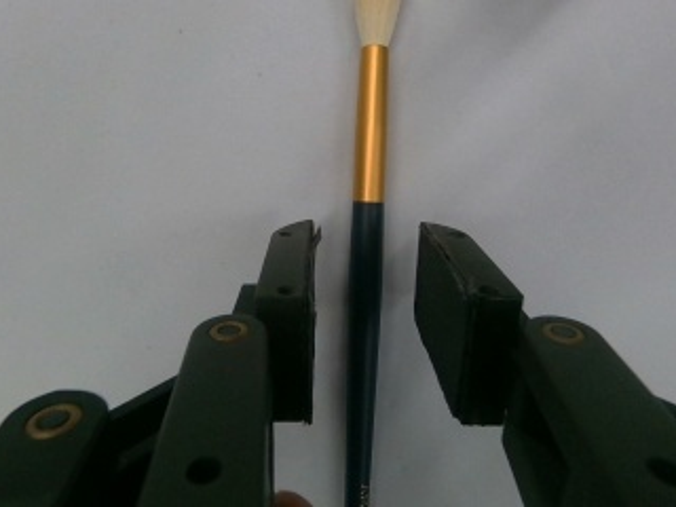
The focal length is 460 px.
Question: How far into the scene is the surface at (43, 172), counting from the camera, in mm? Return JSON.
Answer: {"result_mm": 114}

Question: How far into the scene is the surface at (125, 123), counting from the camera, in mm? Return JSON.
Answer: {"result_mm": 113}

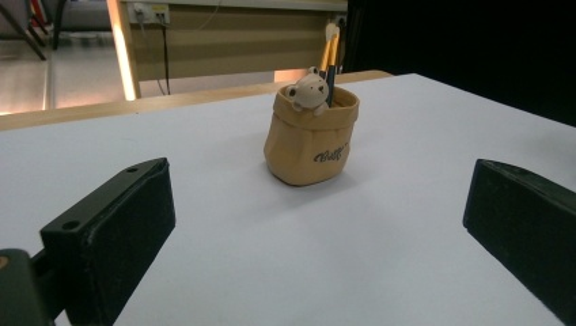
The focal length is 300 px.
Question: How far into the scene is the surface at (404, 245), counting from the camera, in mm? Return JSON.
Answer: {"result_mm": 231}

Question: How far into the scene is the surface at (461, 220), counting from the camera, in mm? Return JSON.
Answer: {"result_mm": 261}

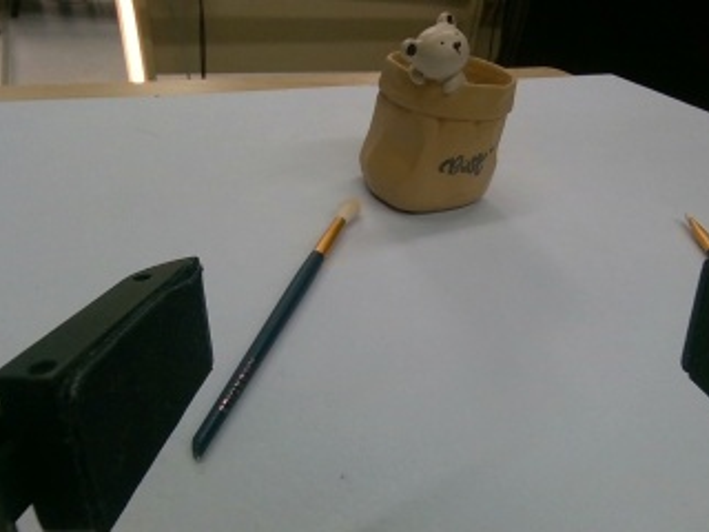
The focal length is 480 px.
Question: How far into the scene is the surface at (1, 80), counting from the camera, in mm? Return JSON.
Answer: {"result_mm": 2155}

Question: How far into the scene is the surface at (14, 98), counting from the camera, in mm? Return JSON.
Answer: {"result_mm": 407}

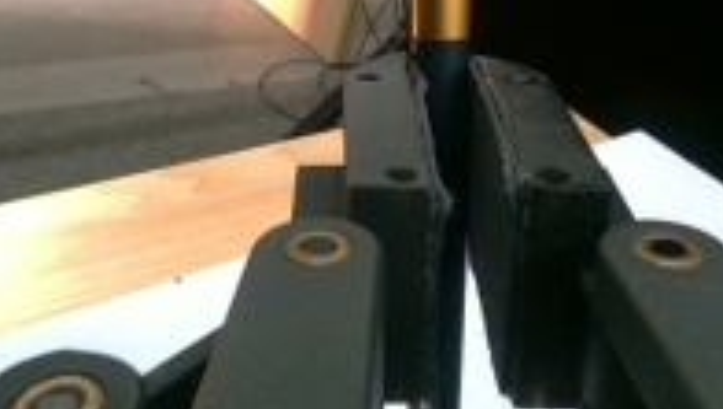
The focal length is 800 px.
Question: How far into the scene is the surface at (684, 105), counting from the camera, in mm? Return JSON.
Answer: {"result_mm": 1300}

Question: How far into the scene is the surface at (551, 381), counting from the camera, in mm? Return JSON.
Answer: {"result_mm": 85}

